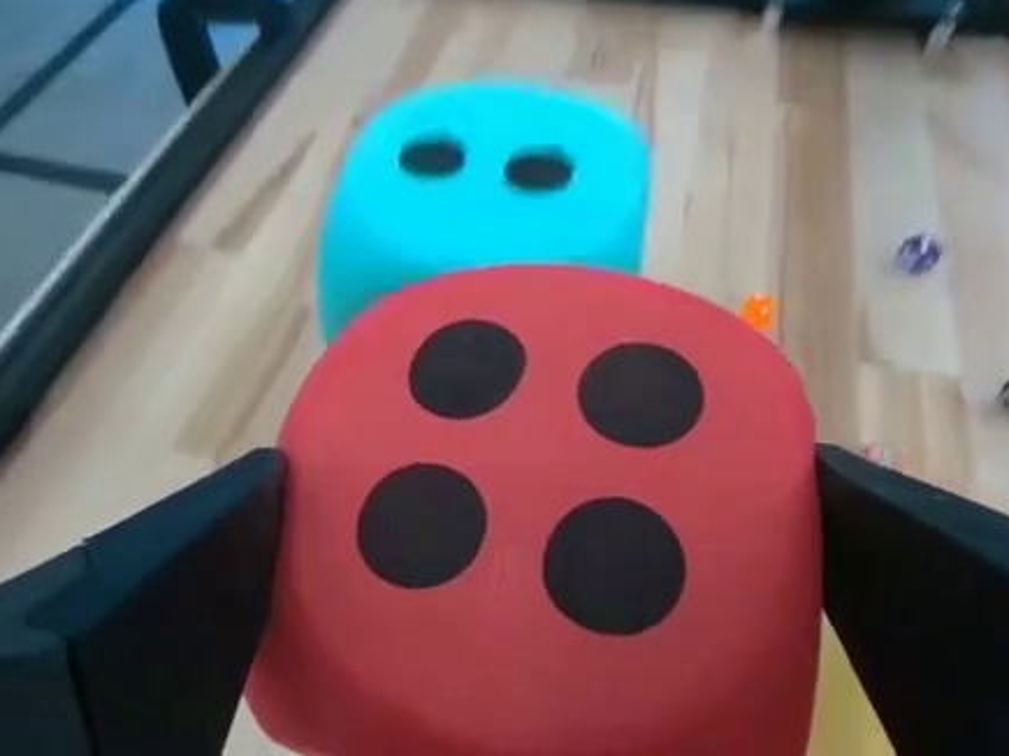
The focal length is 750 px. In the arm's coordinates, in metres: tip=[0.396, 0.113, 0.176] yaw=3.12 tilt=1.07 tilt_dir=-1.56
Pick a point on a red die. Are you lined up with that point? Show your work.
Red die: pixel (546, 504)
Where the gripper would land if it went straight down: (549, 476)
Gap right in the image ≈ -0.001 m
Gap up in the image ≈ -0.010 m
Image right, in the arm's axes = (cos(yaw), sin(yaw)) = (cos(3.12), sin(3.12)) = (-1.000, 0.022)
Image up, in the arm's axes = (-sin(yaw), cos(yaw)) = (-0.022, -1.000)
Move = gap right × image right + gap up × image up = -0.001 × (-1.000, 0.022) + (-0.010) × (-0.022, -1.000) = (0.001, 0.010) m
Target = tip + move = (0.396, 0.113) + (0.001, 0.010) = (0.397, 0.123) m
Length of the move = √(0.001² + 0.010²) = 0.010 m
Lined up (within 0.02 m)? 0.010 < 0.02, so yes
